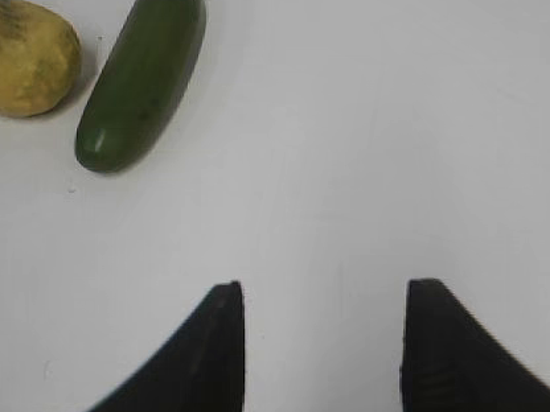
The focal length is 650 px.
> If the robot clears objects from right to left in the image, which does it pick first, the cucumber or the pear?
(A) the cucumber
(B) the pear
A
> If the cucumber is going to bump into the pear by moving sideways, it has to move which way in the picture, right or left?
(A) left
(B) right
A
